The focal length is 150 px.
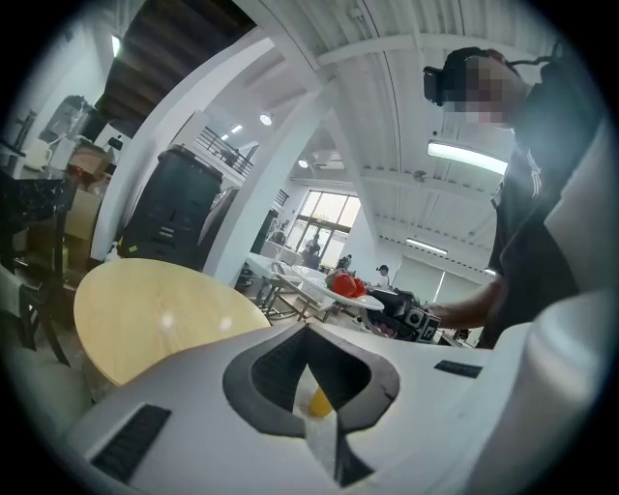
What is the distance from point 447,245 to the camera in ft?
9.965

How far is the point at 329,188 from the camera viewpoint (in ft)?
19.484

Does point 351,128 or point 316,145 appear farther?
point 316,145

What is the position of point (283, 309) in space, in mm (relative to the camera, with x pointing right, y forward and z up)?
(-245, 1254, -562)

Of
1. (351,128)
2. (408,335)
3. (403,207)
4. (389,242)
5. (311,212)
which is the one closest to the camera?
(408,335)

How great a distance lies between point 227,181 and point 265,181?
5704 mm

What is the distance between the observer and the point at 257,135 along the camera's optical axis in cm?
507.7

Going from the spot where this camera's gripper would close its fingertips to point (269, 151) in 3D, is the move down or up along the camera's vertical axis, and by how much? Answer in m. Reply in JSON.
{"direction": "up", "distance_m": 0.830}

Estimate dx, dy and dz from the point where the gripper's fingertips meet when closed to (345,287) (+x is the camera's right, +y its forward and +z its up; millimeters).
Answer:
(39, 80, 0)

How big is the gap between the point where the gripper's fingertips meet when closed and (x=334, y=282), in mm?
91

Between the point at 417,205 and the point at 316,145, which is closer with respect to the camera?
the point at 417,205

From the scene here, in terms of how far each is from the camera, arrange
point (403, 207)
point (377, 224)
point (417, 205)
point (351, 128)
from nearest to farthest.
point (351, 128), point (417, 205), point (403, 207), point (377, 224)

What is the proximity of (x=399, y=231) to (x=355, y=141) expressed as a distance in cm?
306.5

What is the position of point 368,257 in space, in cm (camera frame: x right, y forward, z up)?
(213.0, 522.7, -35.5)

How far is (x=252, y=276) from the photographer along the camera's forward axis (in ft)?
5.337

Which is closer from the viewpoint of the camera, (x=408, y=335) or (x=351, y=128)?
(x=408, y=335)

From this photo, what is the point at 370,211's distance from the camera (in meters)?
3.539

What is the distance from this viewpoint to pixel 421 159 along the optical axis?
1.590 metres

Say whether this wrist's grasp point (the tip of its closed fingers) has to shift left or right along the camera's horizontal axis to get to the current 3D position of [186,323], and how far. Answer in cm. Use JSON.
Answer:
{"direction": "left", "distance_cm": 31.9}

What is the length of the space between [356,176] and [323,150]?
121.67 inches

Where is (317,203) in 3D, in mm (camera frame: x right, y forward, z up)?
(290, 6056, 1910)

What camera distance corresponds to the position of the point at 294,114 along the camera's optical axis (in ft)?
3.481

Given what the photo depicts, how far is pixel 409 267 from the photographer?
4778 mm

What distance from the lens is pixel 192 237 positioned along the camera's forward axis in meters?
0.996

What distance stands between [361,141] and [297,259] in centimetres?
248.6

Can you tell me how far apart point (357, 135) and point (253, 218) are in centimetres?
194.8

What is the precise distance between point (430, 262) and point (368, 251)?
2367 mm
